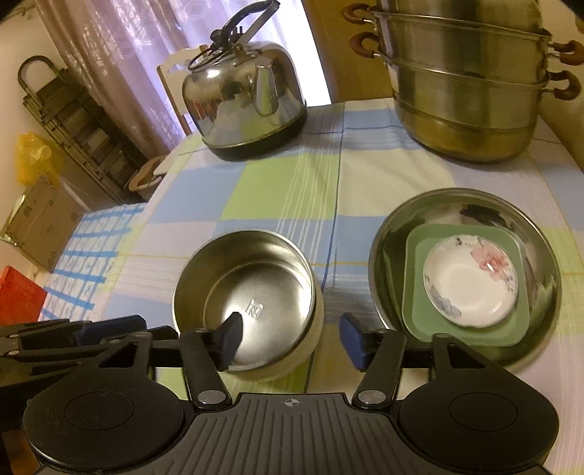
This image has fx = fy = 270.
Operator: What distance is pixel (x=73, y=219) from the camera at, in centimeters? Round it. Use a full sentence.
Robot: Pixel (x=73, y=219) is at a depth of 122 cm.
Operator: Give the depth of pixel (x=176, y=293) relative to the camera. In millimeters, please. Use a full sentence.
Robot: Pixel (x=176, y=293) sits 184 mm from the camera.
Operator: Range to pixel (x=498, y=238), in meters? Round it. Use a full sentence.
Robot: The depth of pixel (x=498, y=238) is 0.24 m.
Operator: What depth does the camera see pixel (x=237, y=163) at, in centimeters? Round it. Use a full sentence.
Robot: The distance between the lens and pixel (x=237, y=163) is 49 cm.
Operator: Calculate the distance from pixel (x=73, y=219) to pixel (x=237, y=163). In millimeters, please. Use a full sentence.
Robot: In the real scene, pixel (x=73, y=219) and pixel (x=237, y=163) are separated by 1378 mm, point to point.
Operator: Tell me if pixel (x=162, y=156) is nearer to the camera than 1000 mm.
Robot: no
